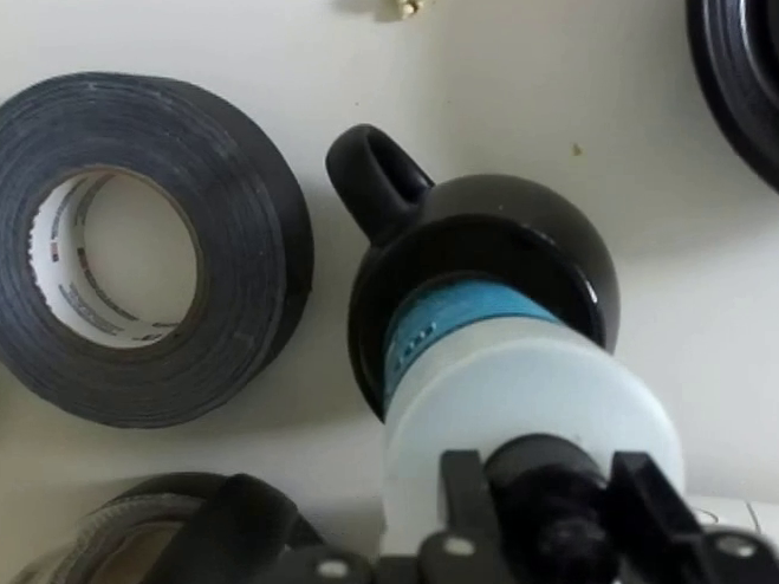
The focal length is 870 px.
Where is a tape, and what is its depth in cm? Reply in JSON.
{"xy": [129, 368], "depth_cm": 38.9}
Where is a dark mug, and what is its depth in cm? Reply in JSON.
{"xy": [476, 226], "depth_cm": 28.6}
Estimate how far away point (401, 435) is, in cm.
18.4
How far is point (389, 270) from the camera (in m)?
0.295
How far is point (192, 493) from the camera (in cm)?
44.0
